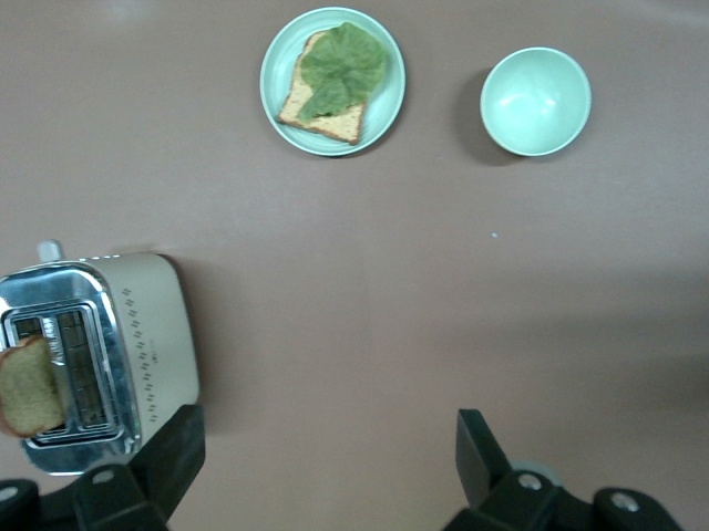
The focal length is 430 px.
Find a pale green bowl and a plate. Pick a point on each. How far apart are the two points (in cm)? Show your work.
Pale green bowl: at (535, 99), depth: about 58.2 cm
Plate: at (286, 47), depth: about 60.0 cm
Gap across the image: about 35.2 cm
Depth gap = 60.0 - 58.2 = 1.8 cm
Straight-line distance = sqrt(gap across the image^2 + depth gap^2) = sqrt(35.2^2 + 1.8^2) = 35.2 cm
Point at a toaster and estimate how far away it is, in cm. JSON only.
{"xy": [109, 314], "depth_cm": 48.3}
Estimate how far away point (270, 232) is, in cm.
63.9
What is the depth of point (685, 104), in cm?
57.9
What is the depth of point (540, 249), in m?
0.612
